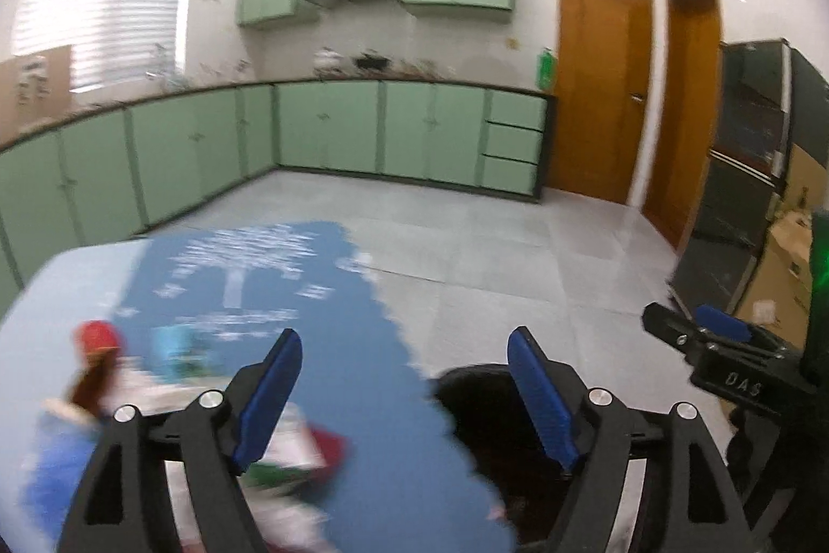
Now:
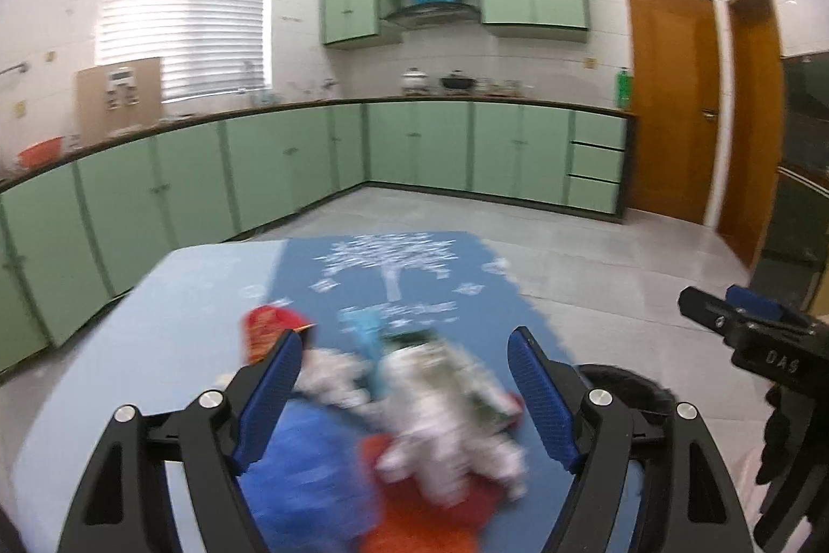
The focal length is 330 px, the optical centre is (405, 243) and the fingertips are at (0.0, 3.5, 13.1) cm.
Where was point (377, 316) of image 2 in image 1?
[190, 333]
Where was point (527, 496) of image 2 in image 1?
out of view
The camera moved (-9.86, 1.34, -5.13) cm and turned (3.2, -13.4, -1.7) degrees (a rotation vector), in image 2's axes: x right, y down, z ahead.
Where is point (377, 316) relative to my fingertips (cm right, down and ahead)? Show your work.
Same point in image 1: (190, 333)
Lens distortion: too large to triangulate
Estimated depth ≈ 29.8 cm
Right of the camera ≈ -2.5 cm
Down from the camera ≈ 6.8 cm
Offset = (right, down, depth) - fingertips = (-2.5, 6.8, 29.8) - (0.0, 3.5, 13.1) = (-2.5, 3.3, 16.7) cm
Is that point where the fingertips would close? no
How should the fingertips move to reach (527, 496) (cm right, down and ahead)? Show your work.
Same point in image 1: out of view, so can't triangulate
Estimated depth ≈ 16.9 cm
Right of the camera ≈ 8.6 cm
Down from the camera ≈ 17.9 cm
Offset = (right, down, depth) - fingertips = (8.6, 17.9, 16.9) - (0.0, 3.5, 13.1) = (8.6, 14.4, 3.8) cm
Is that point where the fingertips would close? no
